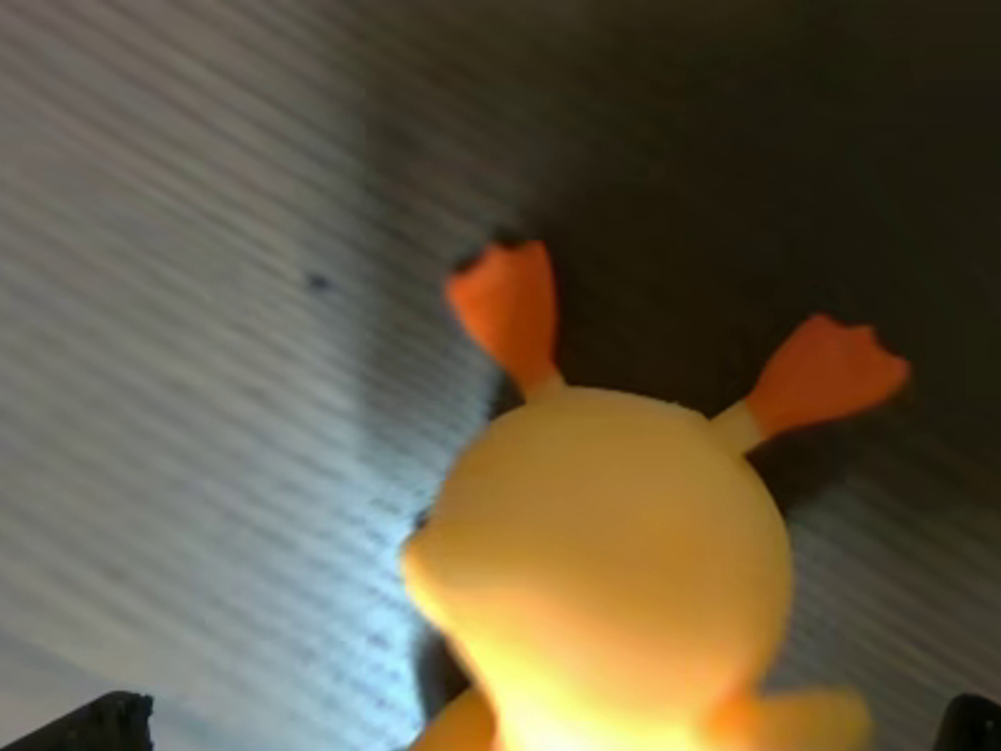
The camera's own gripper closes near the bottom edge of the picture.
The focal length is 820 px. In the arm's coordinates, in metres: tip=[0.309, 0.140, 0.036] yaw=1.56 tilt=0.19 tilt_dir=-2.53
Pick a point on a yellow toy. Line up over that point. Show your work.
Yellow toy: pixel (601, 559)
Spot straight below the gripper: (525, 728)
Gap right in the image ≈ 0.009 m
Gap up in the image ≈ 0.022 m
Image right, in the arm's axes = (cos(yaw), sin(yaw)) = (cos(1.56), sin(1.56)) = (0.011, 1.000)
Image up, in the arm's axes = (-sin(yaw), cos(yaw)) = (-1.000, 0.011)
Move = gap right × image right + gap up × image up = 0.009 × (0.011, 1.000) + 0.022 × (-1.000, 0.011) = (-0.022, 0.009) m
Goal = tip + move = (0.309, 0.140) + (-0.022, 0.009) = (0.287, 0.149) m
Length of the move = √((-0.022)² + 0.009²) = 0.024 m
Lined up to begin with (within 0.02 m)? 0.024 ≥ 0.02, so no
